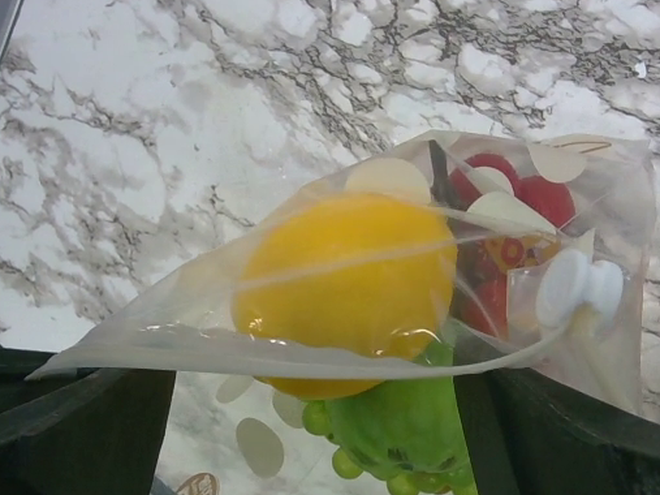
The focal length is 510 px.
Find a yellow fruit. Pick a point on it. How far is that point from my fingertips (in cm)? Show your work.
Where the fingertips would meet: pixel (315, 351), depth ≈ 14.9 cm
Yellow fruit: pixel (359, 267), depth ≈ 13.9 cm
Forward = object depth − fingertip depth = 13.9 − 14.9 = -1.0 cm
Right of the fingertips ≈ 1.2 cm
Down from the fingertips ≈ -2.4 cm
Distance = √(forward² + right² + down²) = √((-1.0)² + 1.2² + (-2.4)²) = 2.9 cm
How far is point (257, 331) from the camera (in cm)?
13.8
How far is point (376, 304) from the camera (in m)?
0.139
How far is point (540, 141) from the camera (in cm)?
29.7
